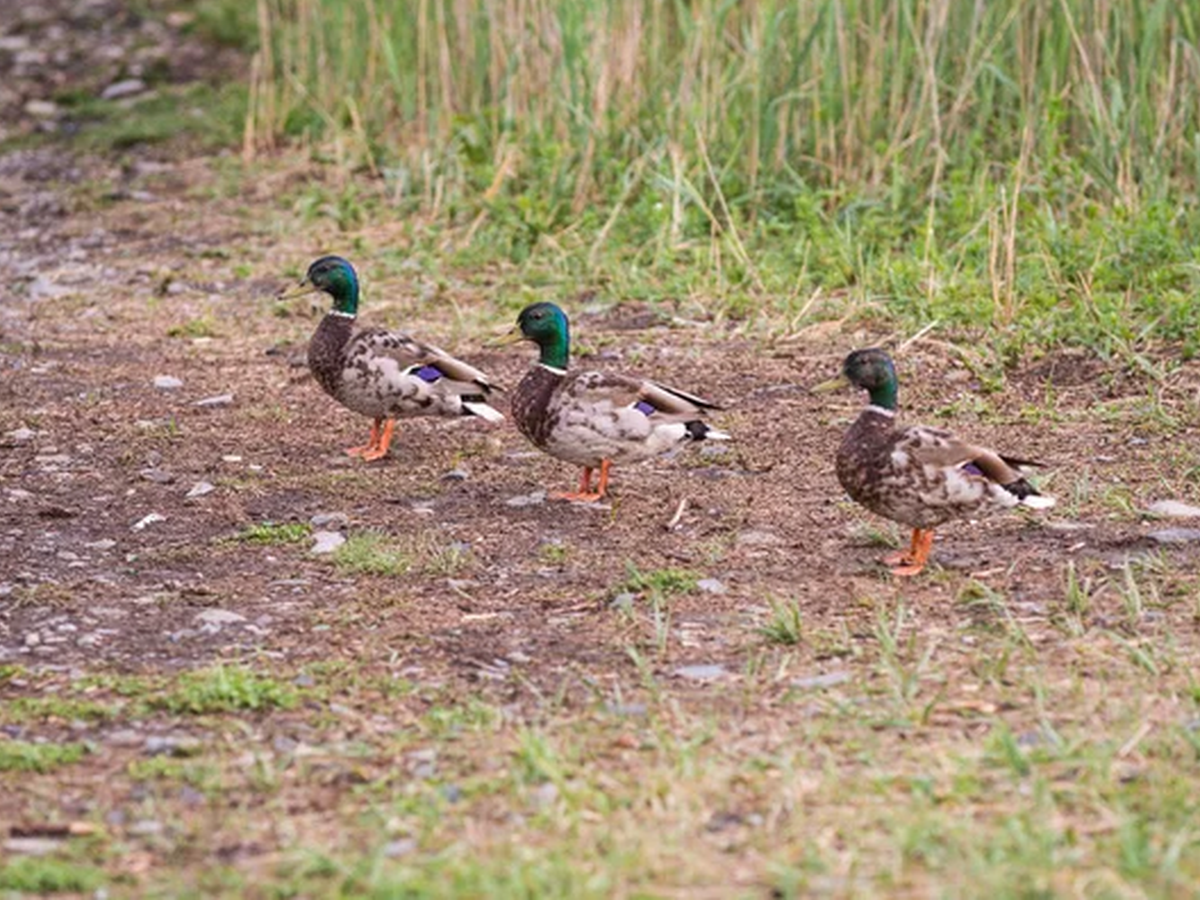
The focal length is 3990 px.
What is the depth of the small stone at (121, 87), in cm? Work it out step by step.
Opposite edges: (100, 94), (146, 83)
True size ≈ 32.5 cm
Size in the image = √((146 - 100)² + (94 - 83)²) = 47 px
Distance from the camera = focal length · true size / size in the image = 3990 · 32.5 / 47 = 2759.0 cm
